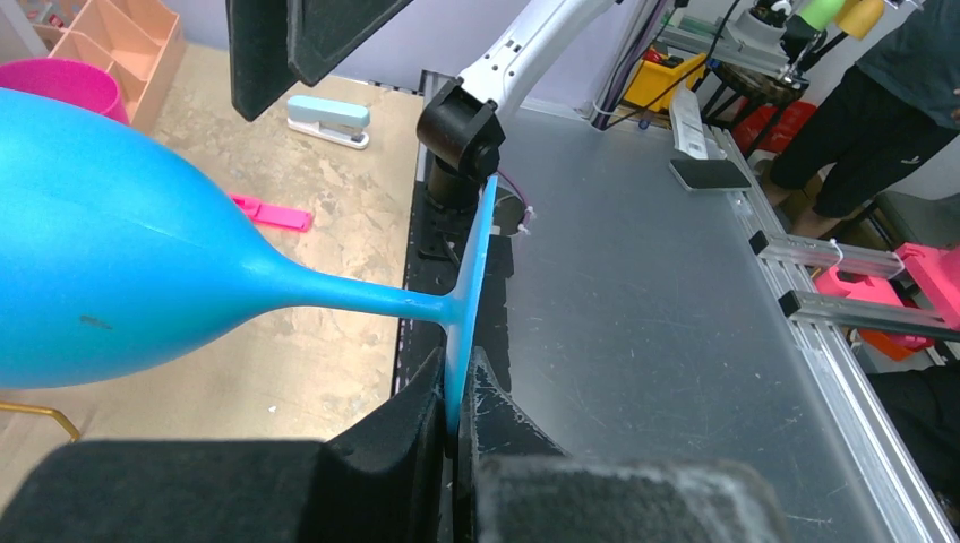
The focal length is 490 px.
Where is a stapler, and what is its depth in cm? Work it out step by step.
Pixel: (331, 119)
Edge pixels: (287, 113), (365, 128)
Apparent size = √((365 − 287)² + (128 − 113)²) = 79 px
True size ≈ 10.2 cm
Distance = focal length × true size ÷ apparent size = 490 × 10.2 ÷ 79 = 63.3 cm
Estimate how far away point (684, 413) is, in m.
0.512
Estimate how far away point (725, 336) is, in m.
0.600
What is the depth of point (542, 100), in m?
0.821
